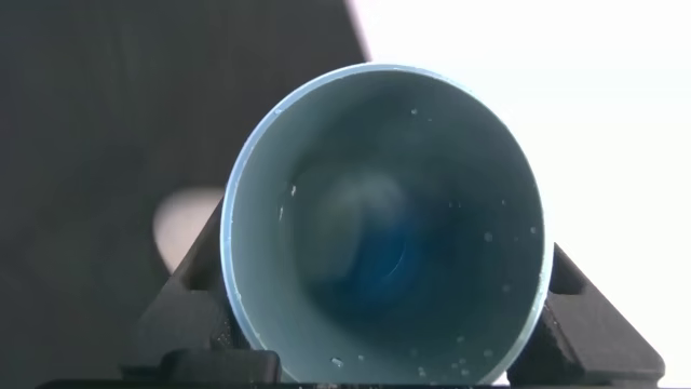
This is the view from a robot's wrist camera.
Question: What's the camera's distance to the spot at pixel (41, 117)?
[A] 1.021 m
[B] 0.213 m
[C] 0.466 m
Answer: [B] 0.213 m

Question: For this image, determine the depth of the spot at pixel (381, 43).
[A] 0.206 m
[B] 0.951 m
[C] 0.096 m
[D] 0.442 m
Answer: [D] 0.442 m

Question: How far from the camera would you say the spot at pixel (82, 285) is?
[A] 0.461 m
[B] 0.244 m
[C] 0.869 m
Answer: [B] 0.244 m

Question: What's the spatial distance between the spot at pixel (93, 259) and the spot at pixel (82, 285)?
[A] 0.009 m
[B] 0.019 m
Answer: [B] 0.019 m

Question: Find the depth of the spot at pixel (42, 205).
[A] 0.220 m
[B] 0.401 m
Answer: [A] 0.220 m

